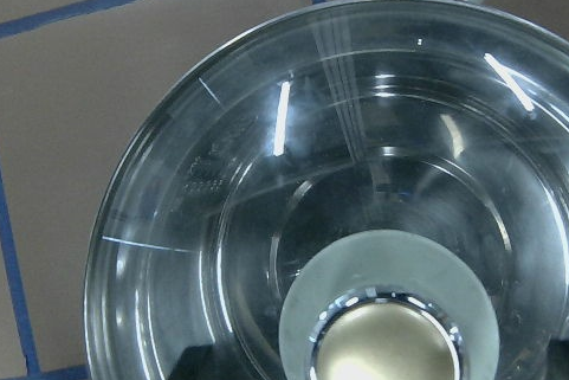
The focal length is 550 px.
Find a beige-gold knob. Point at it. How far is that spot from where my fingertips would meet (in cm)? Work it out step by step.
Where the fingertips would meet: pixel (376, 354), depth ≈ 16.0 cm
Beige-gold knob: pixel (387, 364), depth ≈ 14.8 cm
Ahead = object depth - fingertip depth = 14.8 - 16.0 = -1.2 cm
Right of the fingertips ≈ 0.2 cm
Down from the fingertips ≈ -0.2 cm
Distance = sqrt(ahead^2 + right^2 + down^2) = sqrt((-1.2)^2 + 0.2^2 + (-0.2)^2) = 1.2 cm
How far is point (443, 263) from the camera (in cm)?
17.1
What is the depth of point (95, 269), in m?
0.224
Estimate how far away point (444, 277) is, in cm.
16.8
